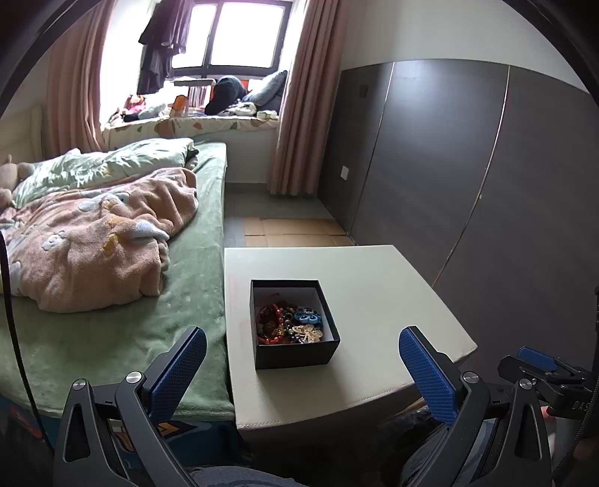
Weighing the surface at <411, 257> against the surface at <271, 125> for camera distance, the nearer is the surface at <411, 257>.
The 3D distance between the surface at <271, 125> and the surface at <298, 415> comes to 187 centimeters.
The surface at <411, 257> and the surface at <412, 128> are 63 centimeters apart.
